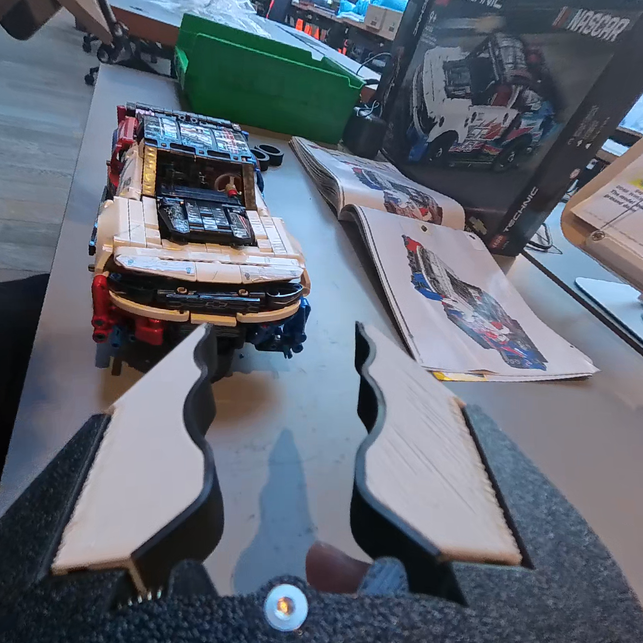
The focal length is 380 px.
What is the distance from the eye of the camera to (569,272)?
60.6 centimetres

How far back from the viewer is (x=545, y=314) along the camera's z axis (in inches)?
18.23

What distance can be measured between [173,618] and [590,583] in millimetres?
62

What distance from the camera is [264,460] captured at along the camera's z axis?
198 millimetres

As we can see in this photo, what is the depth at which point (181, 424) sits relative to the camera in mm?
83

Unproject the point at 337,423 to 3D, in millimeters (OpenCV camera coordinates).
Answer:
(9, 67, 236)

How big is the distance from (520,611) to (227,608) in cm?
4.2

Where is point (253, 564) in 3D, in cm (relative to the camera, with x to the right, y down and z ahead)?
(-3.1, 11.0, 15.5)

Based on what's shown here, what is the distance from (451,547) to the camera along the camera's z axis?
6.1 centimetres

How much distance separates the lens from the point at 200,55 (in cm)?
59.3

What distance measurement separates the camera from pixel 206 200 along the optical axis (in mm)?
254

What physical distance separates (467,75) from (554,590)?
700mm

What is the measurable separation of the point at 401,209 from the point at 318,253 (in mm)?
170

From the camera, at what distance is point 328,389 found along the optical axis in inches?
10.09

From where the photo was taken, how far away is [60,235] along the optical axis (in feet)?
0.965

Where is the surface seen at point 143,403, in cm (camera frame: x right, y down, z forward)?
(-4.5, 2.1, 8.9)
